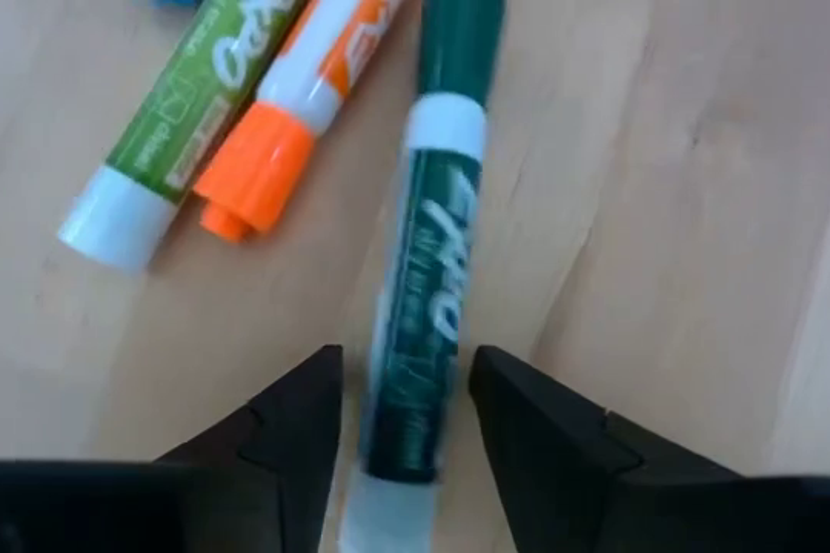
Operator: To find the dark green marker at (429, 292) in the image after spotting the light green marker at (175, 131), should I look left or right?
Robot: right
Operator: To crop the light green marker at (175, 131) out of the photo while keeping the dark green marker at (429, 292), which edge should you trim from: top or bottom?
Robot: top
Operator: If this photo were rotated a quarter turn anticlockwise, which part would the light green marker at (175, 131) end up in, bottom or top?
Robot: bottom
Operator: If a banner gradually covered the image from the bottom up, which of the dark green marker at (429, 292) or the light green marker at (175, 131) would be hidden first?
Robot: the dark green marker
